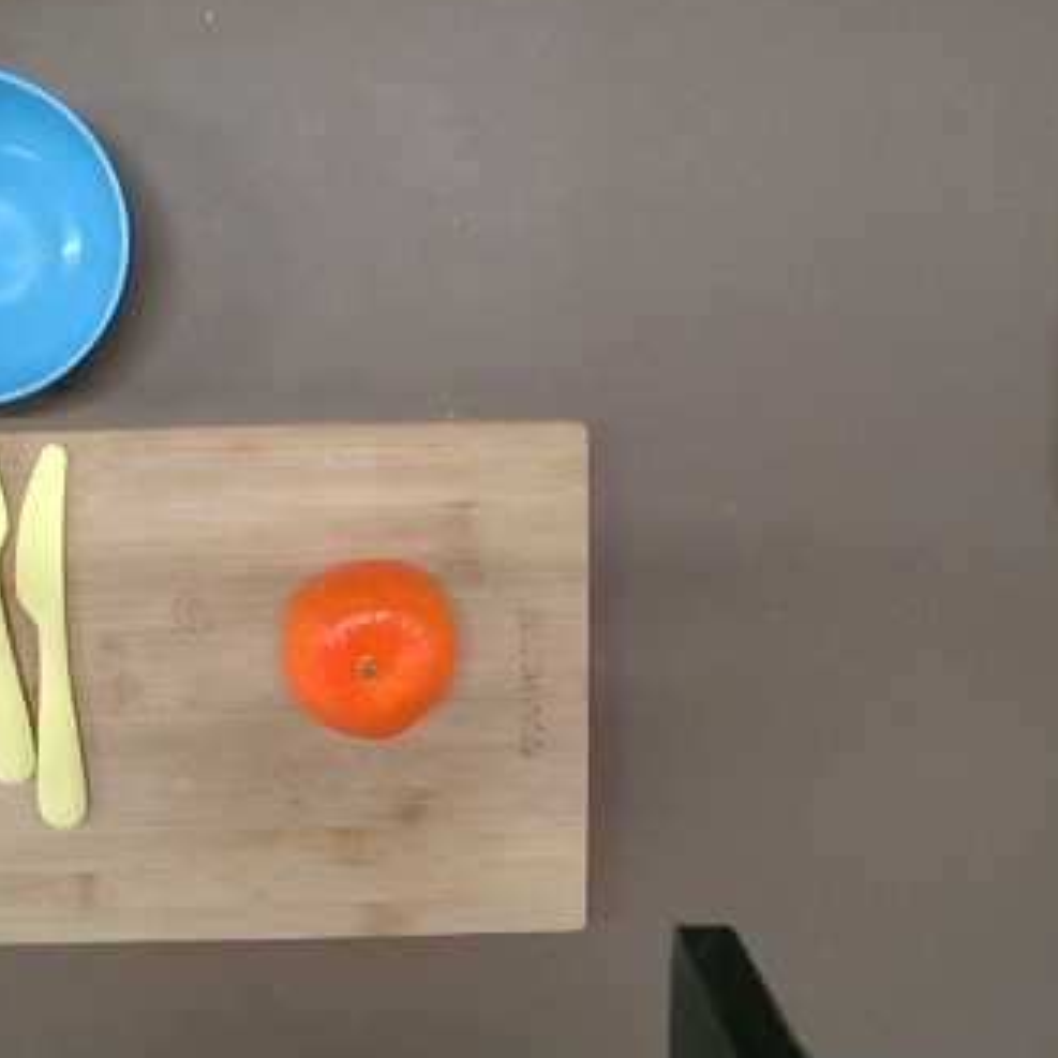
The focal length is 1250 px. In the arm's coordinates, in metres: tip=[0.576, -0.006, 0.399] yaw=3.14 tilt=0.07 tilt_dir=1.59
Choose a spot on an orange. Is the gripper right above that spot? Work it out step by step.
Orange: at (371, 628)
Spot straight below the gripper: (362, 486)
Offset right in the picture ≈ 0.004 m
Offset up in the picture ≈ -0.047 m
Picture right, in the arm's axes = (cos(yaw), sin(yaw)) = (cos(3.14), sin(3.14)) = (-1.000, 0.002)
Picture up, in the arm's axes = (-sin(yaw), cos(yaw)) = (-0.002, -1.000)
Move = offset right · picture right + offset up · picture up = 0.004 · (-1.000, 0.002) + (-0.047) · (-0.002, -1.000) = (-0.004, 0.047) m
New position = tip + move = (0.576, -0.006) + (-0.004, 0.047) = (0.572, 0.041) m
Distance to move = √((-0.004)² + 0.047²) = 0.047 m
Lined up (within 0.02 m)? 0.047 ≥ 0.02, so no
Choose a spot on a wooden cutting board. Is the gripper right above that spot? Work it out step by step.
Wooden cutting board: at (242, 821)
Spot straight below the gripper: (362, 486)
Offset right in the picture ≈ -0.058 m
Offset up in the picture ≈ -0.153 m
Picture right, in the arm's axes = (cos(yaw), sin(yaw)) = (cos(3.14), sin(3.14)) = (-1.000, 0.002)
Picture up, in the arm's axes = (-sin(yaw), cos(yaw)) = (-0.002, -1.000)
Move = offset right · picture right + offset up · picture up = -0.058 · (-1.000, 0.002) + (-0.153) · (-0.002, -1.000) = (0.058, 0.153) m
New position = tip + move = (0.576, -0.006) + (0.058, 0.153) = (0.634, 0.147) m
Distance to move = √(0.058² + 0.153²) = 0.164 m
Lined up (within 0.02 m)? 0.164 ≥ 0.02, so no
